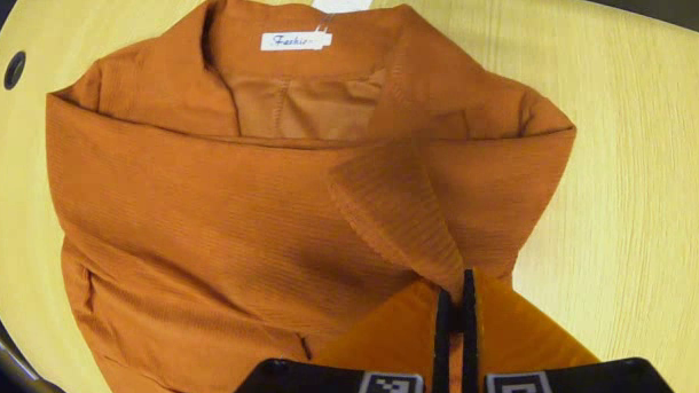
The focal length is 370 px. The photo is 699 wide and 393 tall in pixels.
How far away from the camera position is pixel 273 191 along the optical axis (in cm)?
24.1

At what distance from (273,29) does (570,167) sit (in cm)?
25.2

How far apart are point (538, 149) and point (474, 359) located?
16.6 cm

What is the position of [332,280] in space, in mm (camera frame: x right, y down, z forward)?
(-13, 60, 229)

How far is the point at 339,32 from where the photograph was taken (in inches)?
9.46

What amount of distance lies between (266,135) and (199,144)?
5.4cm

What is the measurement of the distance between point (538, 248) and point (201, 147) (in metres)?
0.25

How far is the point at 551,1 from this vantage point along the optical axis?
222 mm

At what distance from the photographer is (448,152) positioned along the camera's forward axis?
8.38 inches

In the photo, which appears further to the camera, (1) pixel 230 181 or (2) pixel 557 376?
(1) pixel 230 181

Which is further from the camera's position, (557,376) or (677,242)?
(677,242)

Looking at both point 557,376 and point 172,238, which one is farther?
point 172,238

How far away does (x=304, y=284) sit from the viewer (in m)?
0.23

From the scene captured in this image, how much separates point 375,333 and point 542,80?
0.750 feet

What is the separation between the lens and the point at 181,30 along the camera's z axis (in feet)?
0.83

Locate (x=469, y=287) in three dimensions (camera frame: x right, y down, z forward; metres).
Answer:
(0.043, 0.041, 0.132)

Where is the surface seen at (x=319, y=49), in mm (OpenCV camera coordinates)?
(-27, -116, 244)

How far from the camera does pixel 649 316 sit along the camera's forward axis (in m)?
0.22

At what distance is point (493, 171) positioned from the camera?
209mm

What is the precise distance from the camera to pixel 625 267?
0.22m
